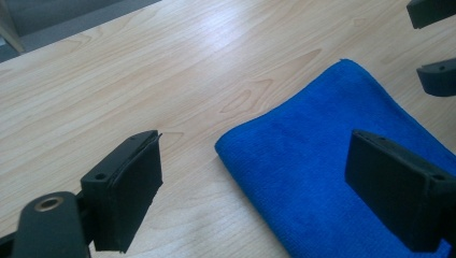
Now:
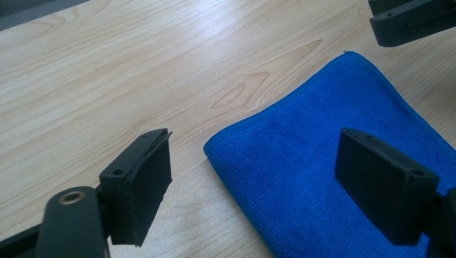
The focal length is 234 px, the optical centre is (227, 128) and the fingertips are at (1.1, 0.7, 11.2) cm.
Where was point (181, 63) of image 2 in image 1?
[193, 73]
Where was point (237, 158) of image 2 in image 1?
[244, 154]
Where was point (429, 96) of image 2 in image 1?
[422, 98]
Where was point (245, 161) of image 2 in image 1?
[251, 156]
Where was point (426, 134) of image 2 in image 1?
[416, 132]
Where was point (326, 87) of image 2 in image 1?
[324, 91]
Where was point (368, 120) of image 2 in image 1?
[363, 121]
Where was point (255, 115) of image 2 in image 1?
[260, 117]
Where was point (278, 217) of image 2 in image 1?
[281, 204]
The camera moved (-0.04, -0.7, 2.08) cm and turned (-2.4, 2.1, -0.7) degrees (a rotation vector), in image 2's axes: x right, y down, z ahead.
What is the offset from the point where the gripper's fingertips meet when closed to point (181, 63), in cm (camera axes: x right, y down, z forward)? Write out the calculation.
In image 1: (193, 73)
Lens distortion: small
With the camera's turn undone = (193, 73) rotated by (2.4, -2.1, 0.7) degrees = (185, 62)
Shift in x = 185 - 181 = 4 px, too small to triangulate
Depth ≈ 20.7 cm
Right of the camera = (x - centre x) · depth / focal length = (181 - 227) · 20.7 / 234 = -4.1 cm
Down from the camera = (y - centre y) · depth / focal length = (63 - 128) · 20.7 / 234 = -5.8 cm
Offset = (right, down, depth) - fingertips = (-4.1, -5.8, 20.7) - (1.1, 0.7, 11.2) = (-5.2, -6.5, 9.5) cm
Between the fingers? no
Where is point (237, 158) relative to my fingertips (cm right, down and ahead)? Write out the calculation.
In image 1: (244, 154)
Lens distortion: small
With the camera's turn undone = (244, 154) rotated by (2.4, -2.1, 0.7) degrees = (235, 144)
Shift in y = 144 - 158 = -14 px
Pixels from centre = 144 - 128 = 16 px
Depth = (focal length · move down - pixels from centre · move ahead) / shift = (234 · (-0.7) - 16 · 2.08) / (-14) = (-163.8 - 33.28) / (-14) = -197.08 / (-14) = 14.1 cm
Right of the camera = (x - centre x) · depth / focal length = (237 - 227) · 14.1 / 234 = 0.6 cm
Down from the camera = (y - centre y) · depth / focal length = (158 - 128) · 14.1 / 234 = 1.8 cm
Offset = (right, down, depth) - fingertips = (0.6, 1.8, 14.1) - (1.1, 0.7, 11.2) = (-0.5, 1.1, 2.9) cm
Between the fingers? no
